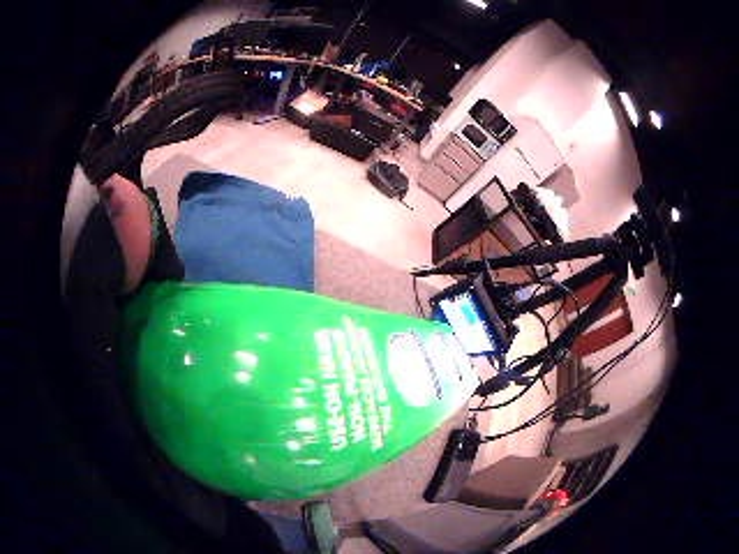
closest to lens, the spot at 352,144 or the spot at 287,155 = the spot at 287,155
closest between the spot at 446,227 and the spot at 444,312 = the spot at 444,312
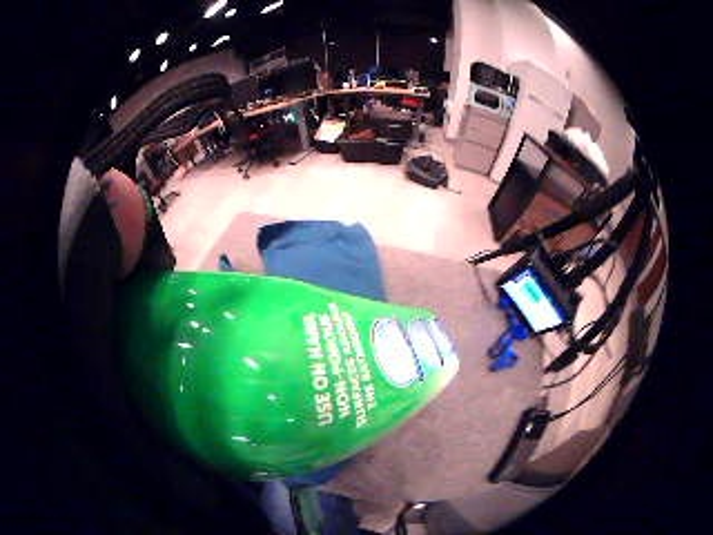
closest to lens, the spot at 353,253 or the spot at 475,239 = the spot at 353,253
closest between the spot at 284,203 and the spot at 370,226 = the spot at 370,226
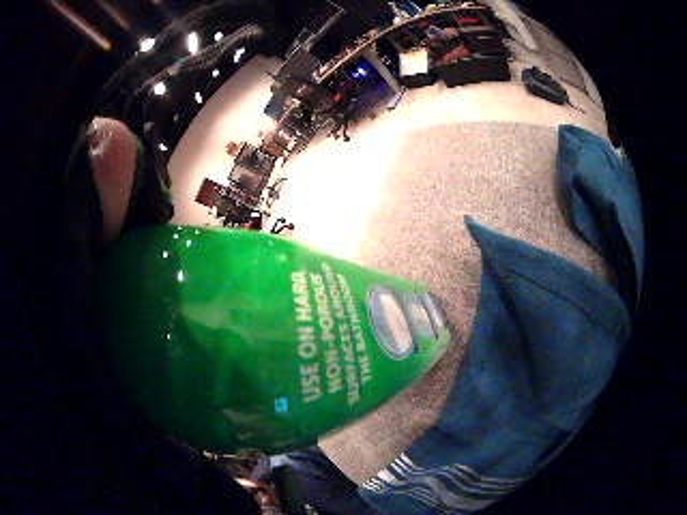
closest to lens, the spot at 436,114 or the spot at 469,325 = the spot at 469,325
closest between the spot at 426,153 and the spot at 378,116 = the spot at 426,153
